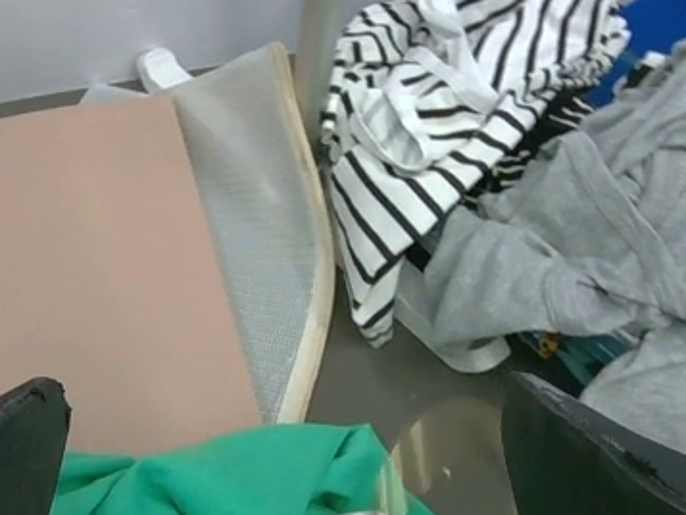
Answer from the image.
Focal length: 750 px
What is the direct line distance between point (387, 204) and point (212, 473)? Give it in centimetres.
About 18.7 cm.
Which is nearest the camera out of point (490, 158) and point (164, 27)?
Point (490, 158).
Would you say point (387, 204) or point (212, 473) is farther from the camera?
Point (387, 204).
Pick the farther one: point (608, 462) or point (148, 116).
Point (148, 116).
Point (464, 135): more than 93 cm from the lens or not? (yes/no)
No.
